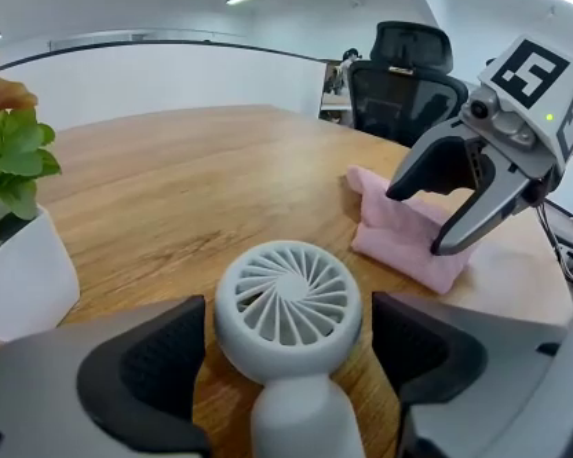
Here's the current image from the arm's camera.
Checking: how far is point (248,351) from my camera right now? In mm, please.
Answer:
85
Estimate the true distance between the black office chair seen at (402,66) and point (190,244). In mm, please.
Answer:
901
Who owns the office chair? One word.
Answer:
Unknown
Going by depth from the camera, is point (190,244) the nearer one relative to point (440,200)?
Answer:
yes
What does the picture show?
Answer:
A gripper's jaws are around a pale grey object with a round, slatted head at a wooden table, while another gripper reaches for a pink cloth near a potted plant.
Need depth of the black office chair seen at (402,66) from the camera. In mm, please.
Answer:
571
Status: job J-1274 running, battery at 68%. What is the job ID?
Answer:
It's J-1274.
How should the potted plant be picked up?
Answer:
Grip it gently by the pot rather than by the leaves.
